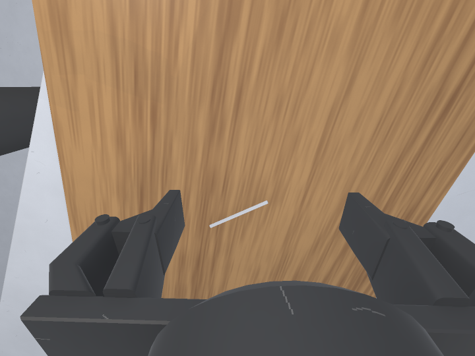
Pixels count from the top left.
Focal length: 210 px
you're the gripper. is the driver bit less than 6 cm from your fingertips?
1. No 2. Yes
1. No
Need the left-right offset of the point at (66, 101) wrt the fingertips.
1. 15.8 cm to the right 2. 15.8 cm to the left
2. 15.8 cm to the left
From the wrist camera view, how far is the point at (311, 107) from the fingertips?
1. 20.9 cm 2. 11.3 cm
2. 11.3 cm
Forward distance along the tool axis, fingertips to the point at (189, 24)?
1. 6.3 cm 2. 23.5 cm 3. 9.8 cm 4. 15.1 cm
3. 9.8 cm
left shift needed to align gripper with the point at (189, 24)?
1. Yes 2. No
1. Yes
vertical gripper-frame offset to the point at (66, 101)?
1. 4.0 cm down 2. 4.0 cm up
2. 4.0 cm up
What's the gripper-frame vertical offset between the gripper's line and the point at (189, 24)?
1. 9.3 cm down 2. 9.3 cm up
2. 9.3 cm up
